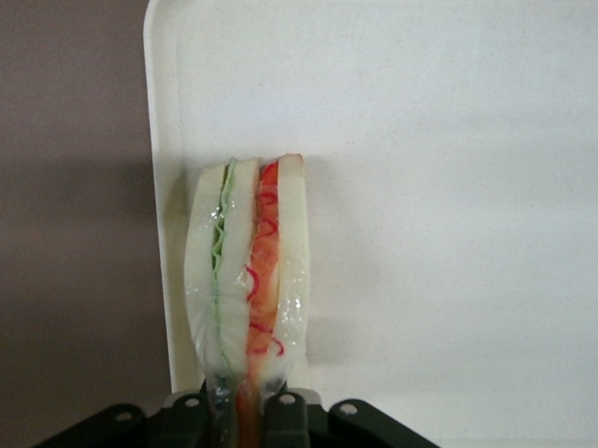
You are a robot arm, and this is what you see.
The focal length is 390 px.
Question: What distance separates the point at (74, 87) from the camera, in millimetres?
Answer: 183

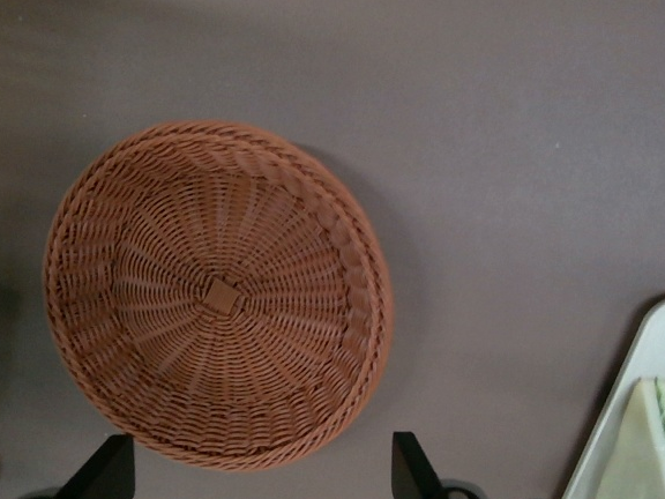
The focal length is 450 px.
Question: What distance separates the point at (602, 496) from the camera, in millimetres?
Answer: 390

